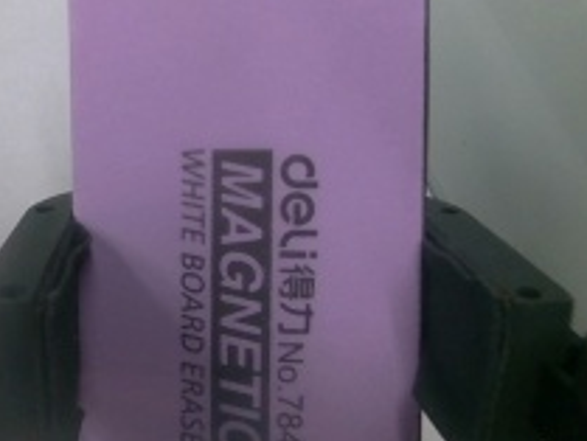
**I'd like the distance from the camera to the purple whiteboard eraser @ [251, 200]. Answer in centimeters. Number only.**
8.5

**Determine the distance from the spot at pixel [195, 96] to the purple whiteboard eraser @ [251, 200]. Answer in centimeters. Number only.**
1.7

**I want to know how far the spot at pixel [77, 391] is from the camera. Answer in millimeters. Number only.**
84

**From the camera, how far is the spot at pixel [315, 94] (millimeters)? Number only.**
84

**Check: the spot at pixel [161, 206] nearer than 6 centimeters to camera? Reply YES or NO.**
NO

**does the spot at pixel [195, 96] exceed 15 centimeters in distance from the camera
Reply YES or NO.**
NO

